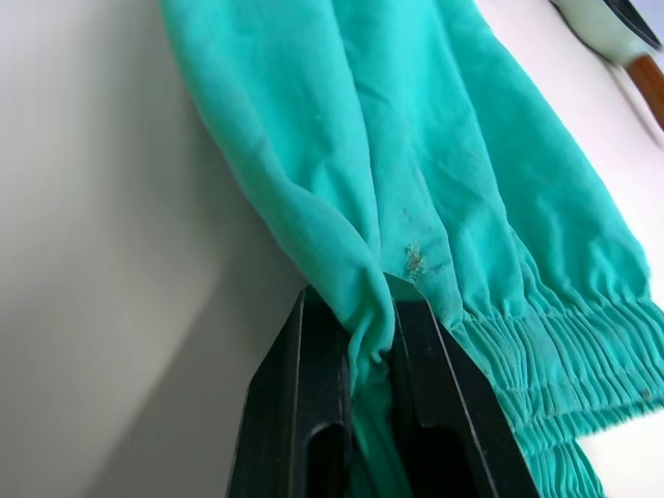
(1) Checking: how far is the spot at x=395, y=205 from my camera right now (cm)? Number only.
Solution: 10.9
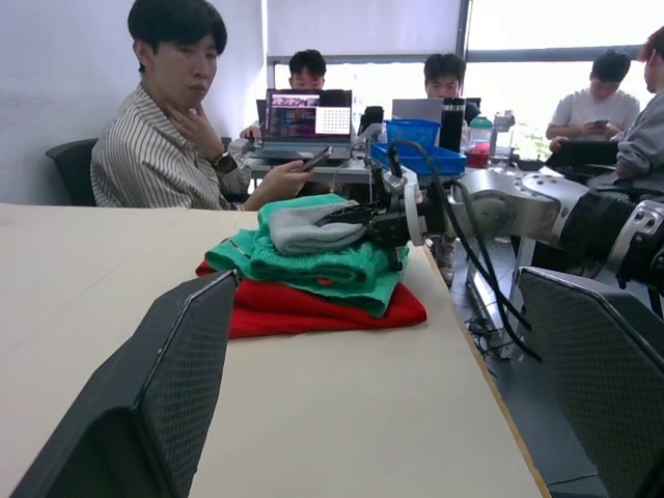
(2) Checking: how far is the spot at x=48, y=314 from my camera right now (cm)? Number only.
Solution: 40.1
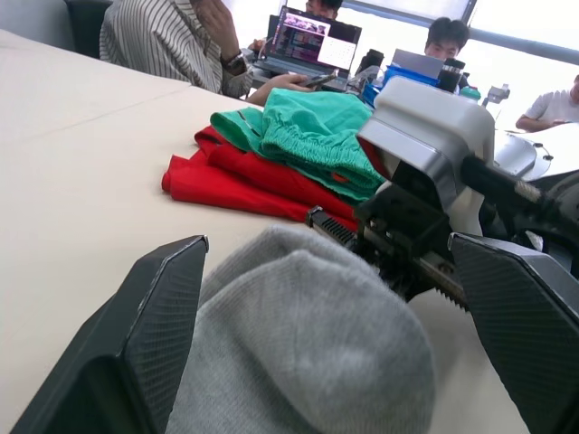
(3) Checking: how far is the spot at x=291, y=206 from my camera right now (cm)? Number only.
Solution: 29.8
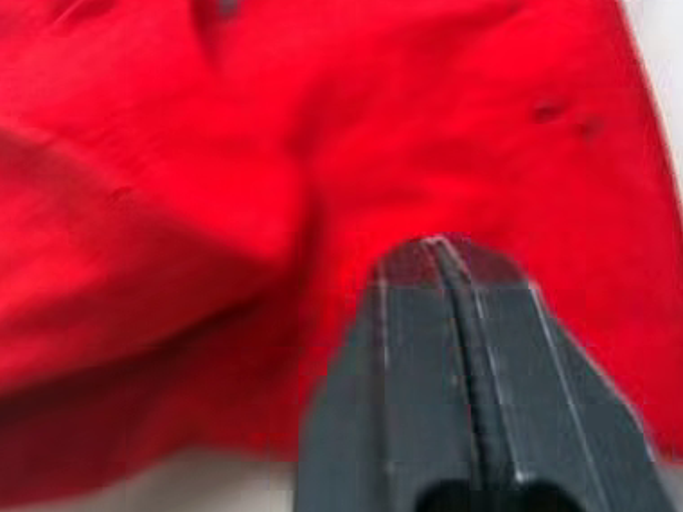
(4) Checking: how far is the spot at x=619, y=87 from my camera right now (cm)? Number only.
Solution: 14.1
